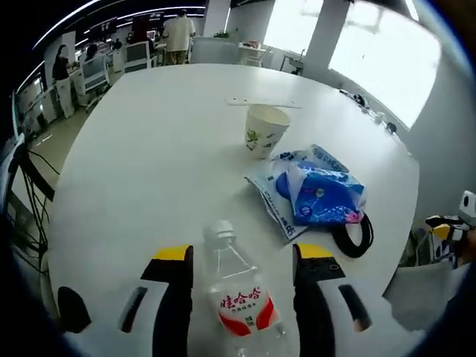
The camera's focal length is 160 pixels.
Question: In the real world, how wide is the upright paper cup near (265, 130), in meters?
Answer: 0.061 meters

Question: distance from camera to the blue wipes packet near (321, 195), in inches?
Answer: 8.6 inches

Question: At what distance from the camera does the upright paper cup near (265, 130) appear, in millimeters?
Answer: 229 millimeters

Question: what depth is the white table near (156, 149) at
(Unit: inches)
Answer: 9.9 inches

